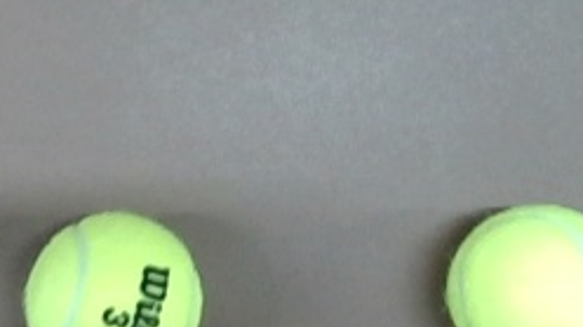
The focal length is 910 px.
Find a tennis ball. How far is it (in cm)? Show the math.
Pixel: (111, 288)
Edge pixels: (24, 302), (200, 302)
Span in the image = 200 - 24 = 176 px
Actual span ≈ 6.7 cm
Distance from the camera = focal length × actual span / span in the image = 910 × 6.7 / 176 = 34.6 cm
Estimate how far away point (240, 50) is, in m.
0.37
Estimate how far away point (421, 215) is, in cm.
38.1
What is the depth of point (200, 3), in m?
0.37
